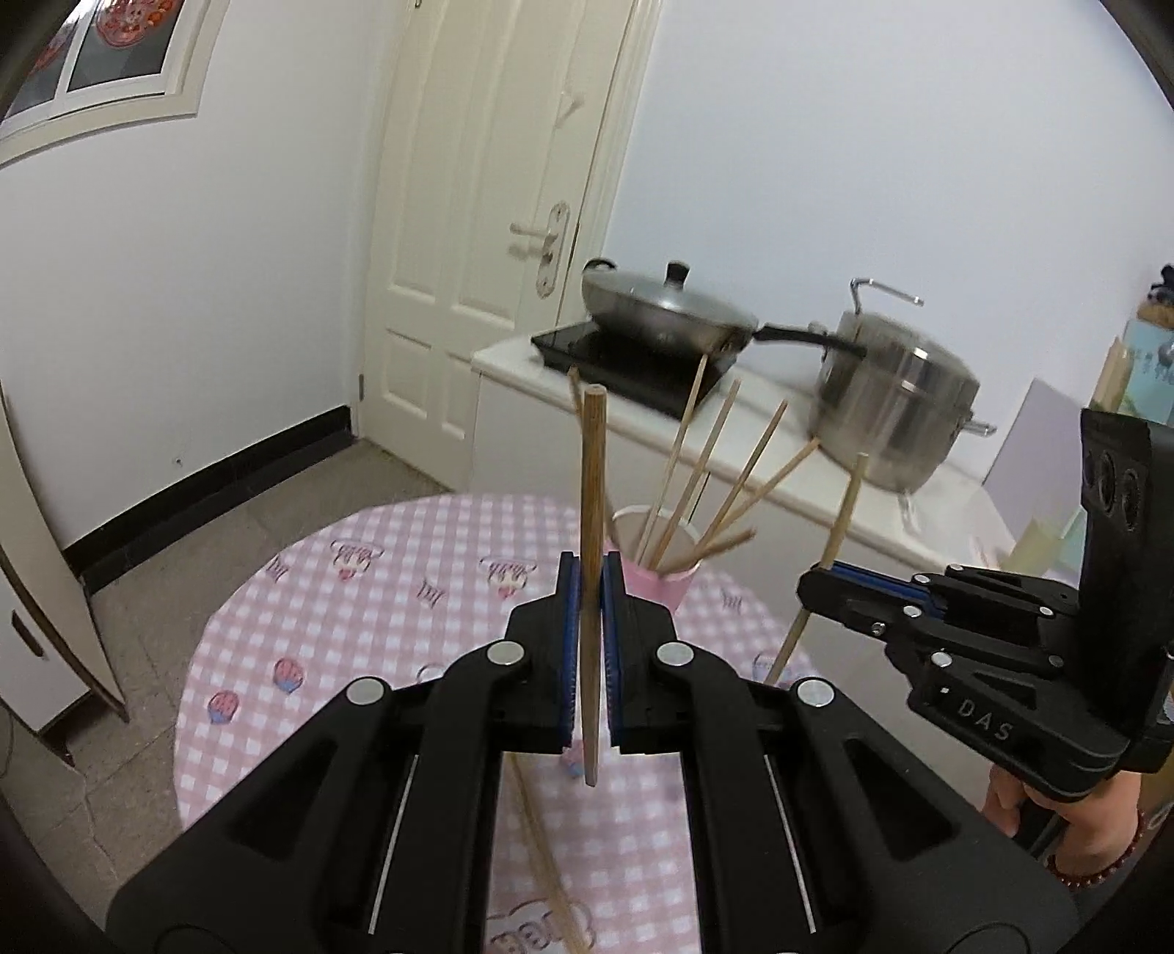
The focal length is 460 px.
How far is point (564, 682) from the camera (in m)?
0.075
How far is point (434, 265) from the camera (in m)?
1.261
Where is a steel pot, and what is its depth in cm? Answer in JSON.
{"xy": [899, 405], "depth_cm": 55.9}
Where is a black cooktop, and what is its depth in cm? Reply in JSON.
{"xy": [658, 382], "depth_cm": 65.0}
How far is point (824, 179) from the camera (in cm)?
72.8
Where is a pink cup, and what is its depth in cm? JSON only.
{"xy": [646, 584], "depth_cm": 31.2}
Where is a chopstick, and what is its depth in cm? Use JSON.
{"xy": [662, 541], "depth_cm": 36.6}
